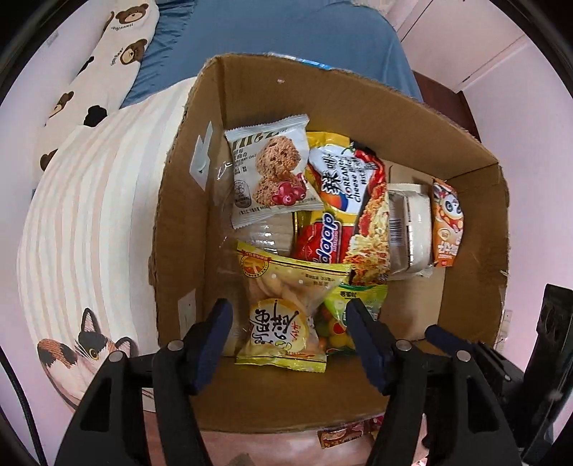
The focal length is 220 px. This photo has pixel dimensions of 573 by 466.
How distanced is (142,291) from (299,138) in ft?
0.683

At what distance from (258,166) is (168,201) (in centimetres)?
8.7

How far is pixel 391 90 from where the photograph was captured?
0.124 metres

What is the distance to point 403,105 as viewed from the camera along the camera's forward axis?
135 millimetres

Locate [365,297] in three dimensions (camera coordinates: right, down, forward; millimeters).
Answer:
(77, 54, 200)

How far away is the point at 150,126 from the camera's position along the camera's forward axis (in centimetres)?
19.2

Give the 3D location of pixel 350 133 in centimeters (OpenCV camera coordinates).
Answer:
(6.2, -10.6, 18.9)

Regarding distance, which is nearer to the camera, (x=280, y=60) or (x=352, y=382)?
(x=280, y=60)

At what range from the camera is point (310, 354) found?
0.581ft

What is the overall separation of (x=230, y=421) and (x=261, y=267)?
12.0 centimetres

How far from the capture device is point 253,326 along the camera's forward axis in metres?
0.164

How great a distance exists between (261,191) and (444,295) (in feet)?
0.929

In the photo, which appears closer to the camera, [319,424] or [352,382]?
[319,424]

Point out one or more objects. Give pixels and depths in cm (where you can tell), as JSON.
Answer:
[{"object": "oat cookie pack", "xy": [271, 172], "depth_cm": 16.9}, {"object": "bear pillow", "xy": [104, 60]}, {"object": "yellow biscuit bag", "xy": [282, 315], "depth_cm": 16.2}, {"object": "orange panda pack", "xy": [446, 222], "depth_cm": 21.5}, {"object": "white pack", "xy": [408, 225], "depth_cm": 20.5}, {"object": "cardboard box", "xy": [186, 200], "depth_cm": 13.2}]

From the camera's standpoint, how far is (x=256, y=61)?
0.108 metres

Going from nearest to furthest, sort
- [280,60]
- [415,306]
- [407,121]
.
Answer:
[280,60] → [407,121] → [415,306]

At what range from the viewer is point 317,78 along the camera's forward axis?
0.123m

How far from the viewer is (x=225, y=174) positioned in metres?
0.190
